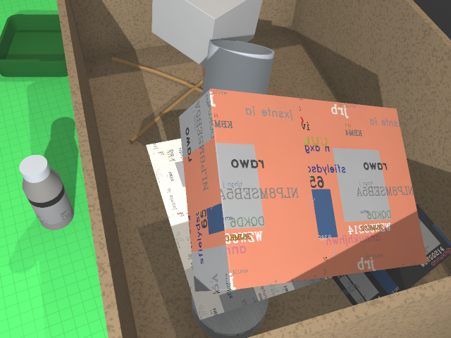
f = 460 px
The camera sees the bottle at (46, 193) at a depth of 52.3 centimetres.
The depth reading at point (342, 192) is 40.2 centimetres.
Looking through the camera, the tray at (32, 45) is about 79.5 centimetres away.
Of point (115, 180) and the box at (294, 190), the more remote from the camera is point (115, 180).
